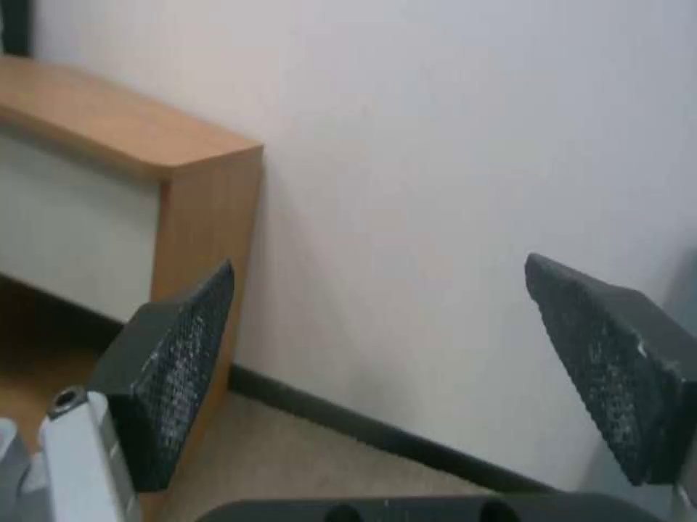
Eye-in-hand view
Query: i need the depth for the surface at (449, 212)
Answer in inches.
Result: Somewhere near 28.1 in.
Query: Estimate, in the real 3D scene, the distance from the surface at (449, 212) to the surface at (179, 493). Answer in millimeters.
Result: My estimate is 639 mm.
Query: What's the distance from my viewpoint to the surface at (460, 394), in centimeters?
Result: 82.1 cm from the camera.
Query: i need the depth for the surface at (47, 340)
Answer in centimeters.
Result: Roughly 65.5 cm.
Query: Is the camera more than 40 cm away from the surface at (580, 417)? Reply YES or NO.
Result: YES
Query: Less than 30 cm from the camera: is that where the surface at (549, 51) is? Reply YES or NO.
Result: NO
